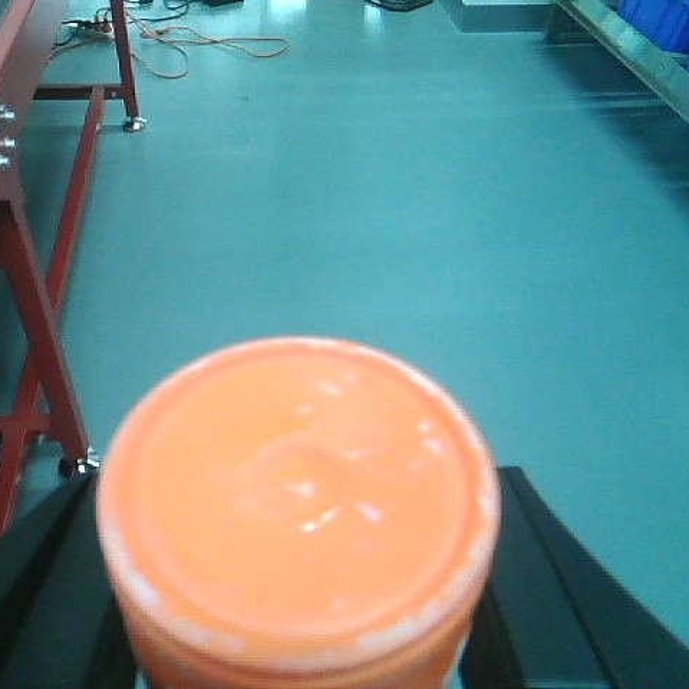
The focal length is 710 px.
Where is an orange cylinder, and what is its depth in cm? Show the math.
Location: (299, 488)
Edges: (96, 513), (498, 513)
Apparent span = 498 - 96 = 402 px
Physical span ~ 5.1 cm
Depth = focal length * physical span / apparent span = 710 * 5.1 / 402 = 9.0 cm
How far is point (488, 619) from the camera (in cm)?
9.1
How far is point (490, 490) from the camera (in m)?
0.093
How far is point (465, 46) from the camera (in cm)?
281.7
